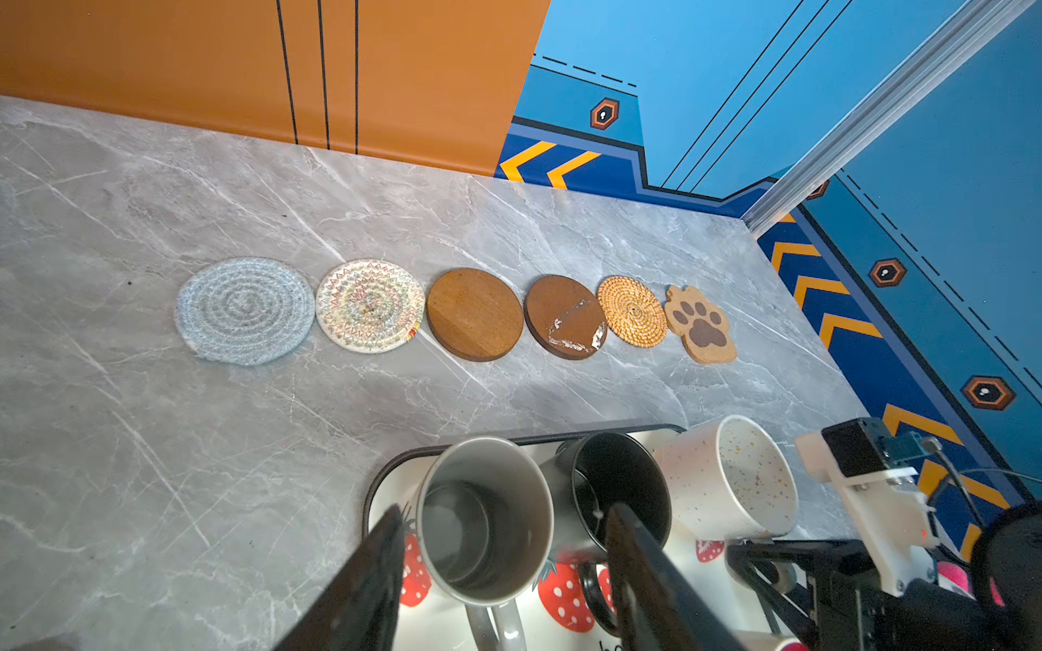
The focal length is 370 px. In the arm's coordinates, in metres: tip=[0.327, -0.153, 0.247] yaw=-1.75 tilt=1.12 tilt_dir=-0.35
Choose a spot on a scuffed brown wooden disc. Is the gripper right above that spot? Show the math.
Scuffed brown wooden disc: at (566, 323)
Where the gripper would land: (427, 563)
Error right in the image ≈ 0.154 m
Error up in the image ≈ 0.236 m
Image right, in the arm's axes = (cos(yaw), sin(yaw)) = (cos(-1.75), sin(-1.75)) = (-0.178, -0.984)
Image up, in the arm's axes = (-sin(yaw), cos(yaw)) = (0.984, -0.178)
Move = error right · image right + error up · image up = 0.154 · (-0.178, -0.984) + 0.236 · (0.984, -0.178) = (0.205, -0.194) m
Target = tip + move = (0.327, -0.153) + (0.205, -0.194) = (0.532, -0.347) m
Length of the move = √(0.205² + (-0.194)²) = 0.282 m
Lined up (within 0.02 m)? 0.282 ≥ 0.02, so no
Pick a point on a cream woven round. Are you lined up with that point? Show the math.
Cream woven round: at (369, 305)
Where the gripper would land: (427, 563)
Error right in the image ≈ -0.065 m
Error up in the image ≈ 0.212 m
Image right, in the arm's axes = (cos(yaw), sin(yaw)) = (cos(-1.75), sin(-1.75)) = (-0.178, -0.984)
Image up, in the arm's axes = (-sin(yaw), cos(yaw)) = (0.984, -0.178)
Move = error right · image right + error up · image up = -0.065 · (-0.178, -0.984) + 0.212 · (0.984, -0.178) = (0.220, 0.026) m
Target = tip + move = (0.327, -0.153) + (0.220, 0.026) = (0.547, -0.127) m
Length of the move = √(0.220² + 0.026²) = 0.222 m
Lined up (within 0.02 m)? 0.222 ≥ 0.02, so no
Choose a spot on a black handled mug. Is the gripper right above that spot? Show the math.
Black handled mug: at (614, 479)
Where the gripper would land: (427, 563)
Error right in the image ≈ 0.163 m
Error up in the image ≈ 0.063 m
Image right, in the arm's axes = (cos(yaw), sin(yaw)) = (cos(-1.75), sin(-1.75)) = (-0.178, -0.984)
Image up, in the arm's axes = (-sin(yaw), cos(yaw)) = (0.984, -0.178)
Move = error right · image right + error up · image up = 0.163 · (-0.178, -0.984) + 0.063 · (0.984, -0.178) = (0.033, -0.172) m
Target = tip + move = (0.327, -0.153) + (0.033, -0.172) = (0.360, -0.325) m
Length of the move = √(0.033² + (-0.172)²) = 0.175 m
Lined up (within 0.02 m)? 0.175 ≥ 0.02, so no
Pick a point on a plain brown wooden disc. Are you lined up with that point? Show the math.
Plain brown wooden disc: at (475, 313)
Where the gripper would land: (427, 563)
Error right in the image ≈ 0.044 m
Error up in the image ≈ 0.225 m
Image right, in the arm's axes = (cos(yaw), sin(yaw)) = (cos(-1.75), sin(-1.75)) = (-0.178, -0.984)
Image up, in the arm's axes = (-sin(yaw), cos(yaw)) = (0.984, -0.178)
Move = error right · image right + error up · image up = 0.044 · (-0.178, -0.984) + 0.225 · (0.984, -0.178) = (0.214, -0.083) m
Target = tip + move = (0.327, -0.153) + (0.214, -0.083) = (0.541, -0.236) m
Length of the move = √(0.214² + (-0.083)²) = 0.230 m
Lined up (within 0.02 m)? 0.230 ≥ 0.02, so no
